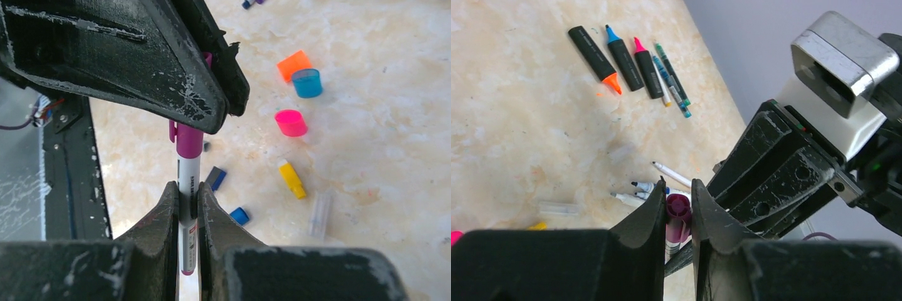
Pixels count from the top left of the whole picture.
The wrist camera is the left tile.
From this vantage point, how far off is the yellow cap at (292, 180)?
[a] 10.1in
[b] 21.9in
a
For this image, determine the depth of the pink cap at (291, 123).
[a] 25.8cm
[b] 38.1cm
a
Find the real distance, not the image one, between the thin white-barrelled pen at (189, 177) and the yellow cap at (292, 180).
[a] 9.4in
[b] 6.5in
b
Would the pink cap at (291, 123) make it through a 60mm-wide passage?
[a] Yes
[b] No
a
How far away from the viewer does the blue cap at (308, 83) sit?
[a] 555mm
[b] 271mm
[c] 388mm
b
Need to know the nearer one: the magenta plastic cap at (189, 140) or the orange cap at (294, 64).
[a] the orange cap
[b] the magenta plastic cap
b
